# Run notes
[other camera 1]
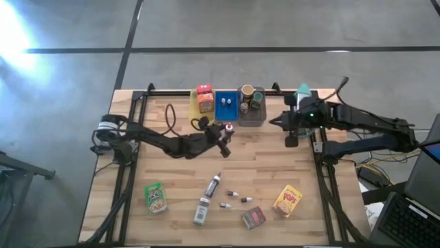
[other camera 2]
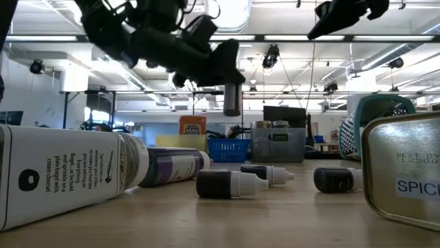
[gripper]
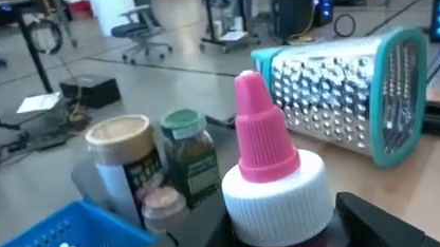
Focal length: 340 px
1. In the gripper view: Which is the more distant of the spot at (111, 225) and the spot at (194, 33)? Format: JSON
{"answer": "spot at (194, 33)"}
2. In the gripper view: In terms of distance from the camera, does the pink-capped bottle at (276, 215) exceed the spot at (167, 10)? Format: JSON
{"answer": false}
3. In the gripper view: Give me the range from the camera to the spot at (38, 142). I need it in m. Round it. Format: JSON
{"answer_m": 2.7}
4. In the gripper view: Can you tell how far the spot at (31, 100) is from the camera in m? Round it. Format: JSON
{"answer_m": 3.1}
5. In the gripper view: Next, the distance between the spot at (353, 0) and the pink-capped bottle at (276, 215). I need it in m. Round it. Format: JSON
{"answer_m": 5.7}
